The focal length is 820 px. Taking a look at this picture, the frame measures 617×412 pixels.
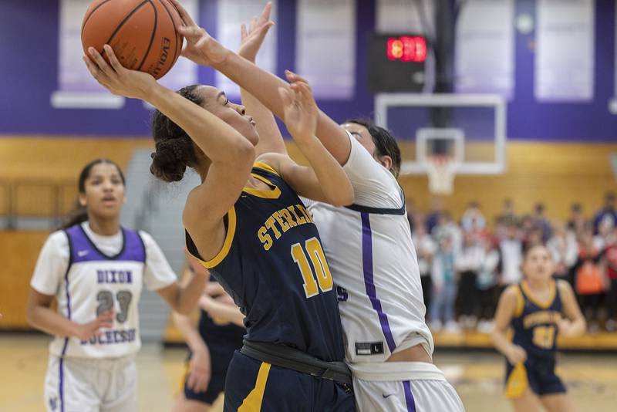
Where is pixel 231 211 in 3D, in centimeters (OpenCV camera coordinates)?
(-25, 2, 266)

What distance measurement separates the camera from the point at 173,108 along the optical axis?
2398mm

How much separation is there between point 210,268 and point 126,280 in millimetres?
1652

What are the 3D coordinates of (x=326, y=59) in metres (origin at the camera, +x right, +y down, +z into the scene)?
(0.36, -2.90, 16.28)

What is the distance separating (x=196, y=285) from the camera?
14.0 ft

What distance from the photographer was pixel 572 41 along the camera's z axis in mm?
15891

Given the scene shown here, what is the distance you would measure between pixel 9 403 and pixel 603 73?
12379mm

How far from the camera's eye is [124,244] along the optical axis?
4.30 meters

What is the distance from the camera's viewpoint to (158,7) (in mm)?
2594

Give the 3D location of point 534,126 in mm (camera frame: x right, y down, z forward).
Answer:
(4388, -1538, 15945)

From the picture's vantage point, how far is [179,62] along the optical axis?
16062 mm

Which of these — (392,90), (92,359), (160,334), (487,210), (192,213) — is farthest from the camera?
(487,210)

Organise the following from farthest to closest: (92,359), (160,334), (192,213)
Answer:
(160,334) → (92,359) → (192,213)

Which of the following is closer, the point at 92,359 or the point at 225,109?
the point at 225,109

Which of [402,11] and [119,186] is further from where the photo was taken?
[402,11]

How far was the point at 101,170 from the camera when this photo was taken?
429 centimetres

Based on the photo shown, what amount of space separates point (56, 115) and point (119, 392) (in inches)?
529

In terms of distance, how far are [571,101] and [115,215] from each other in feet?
43.5

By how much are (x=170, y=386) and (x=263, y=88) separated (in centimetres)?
701

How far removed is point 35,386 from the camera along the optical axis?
9125 millimetres

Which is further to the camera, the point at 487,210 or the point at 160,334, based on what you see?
the point at 487,210

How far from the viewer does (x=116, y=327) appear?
4.16 m

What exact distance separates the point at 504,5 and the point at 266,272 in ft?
47.5
